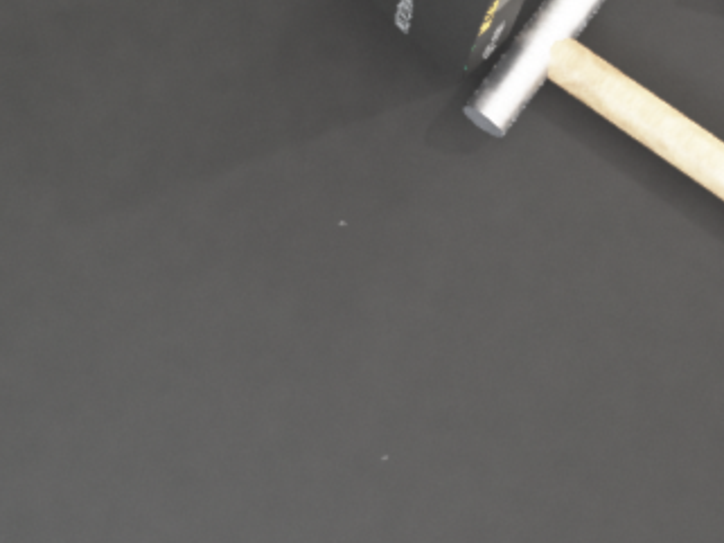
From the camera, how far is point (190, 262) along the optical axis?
0.844 meters

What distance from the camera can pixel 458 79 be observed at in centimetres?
86.0

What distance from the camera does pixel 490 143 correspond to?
86.2 centimetres

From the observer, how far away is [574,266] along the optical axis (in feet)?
2.800
